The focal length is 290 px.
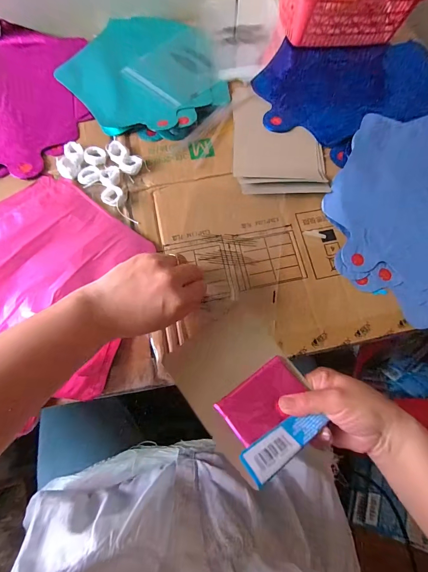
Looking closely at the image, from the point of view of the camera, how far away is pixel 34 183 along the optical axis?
15.26 inches

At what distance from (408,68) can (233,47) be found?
10.72 inches

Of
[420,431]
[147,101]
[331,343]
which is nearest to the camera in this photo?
[420,431]

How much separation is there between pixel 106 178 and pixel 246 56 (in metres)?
0.31

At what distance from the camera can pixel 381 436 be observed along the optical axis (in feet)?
0.92

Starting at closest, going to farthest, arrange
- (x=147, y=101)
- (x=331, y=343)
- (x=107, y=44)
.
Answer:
(x=331, y=343)
(x=147, y=101)
(x=107, y=44)

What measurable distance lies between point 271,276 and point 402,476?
229mm

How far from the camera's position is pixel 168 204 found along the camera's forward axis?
1.240 feet

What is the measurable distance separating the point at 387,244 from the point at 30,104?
536 mm

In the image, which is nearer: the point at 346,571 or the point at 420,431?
the point at 420,431

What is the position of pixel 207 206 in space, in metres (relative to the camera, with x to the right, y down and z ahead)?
(-0.008, -0.101, 0.376)

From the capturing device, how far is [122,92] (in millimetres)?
443

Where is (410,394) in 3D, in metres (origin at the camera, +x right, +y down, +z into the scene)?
(0.367, 0.203, 0.549)

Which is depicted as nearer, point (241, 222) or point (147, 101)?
point (241, 222)

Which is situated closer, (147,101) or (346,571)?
(346,571)

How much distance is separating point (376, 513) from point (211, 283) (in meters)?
0.57

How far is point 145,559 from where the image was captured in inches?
9.85

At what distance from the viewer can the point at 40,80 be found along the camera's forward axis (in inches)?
17.84

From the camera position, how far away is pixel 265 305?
1.117 ft

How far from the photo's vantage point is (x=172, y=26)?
19.46 inches

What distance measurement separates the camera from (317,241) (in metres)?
0.36

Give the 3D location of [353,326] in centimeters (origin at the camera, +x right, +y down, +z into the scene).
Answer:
(16.0, 4.6, 33.7)

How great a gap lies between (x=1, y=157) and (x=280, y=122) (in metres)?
0.39
